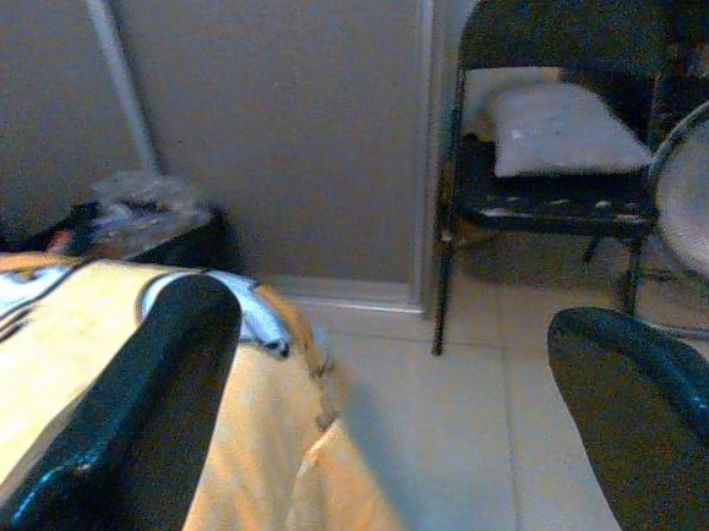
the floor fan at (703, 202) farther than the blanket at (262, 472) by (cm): 74
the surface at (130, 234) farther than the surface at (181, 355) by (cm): 91
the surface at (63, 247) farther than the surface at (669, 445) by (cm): 93
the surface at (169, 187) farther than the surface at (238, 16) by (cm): 16
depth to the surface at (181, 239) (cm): 99
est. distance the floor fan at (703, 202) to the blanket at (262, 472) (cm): 109
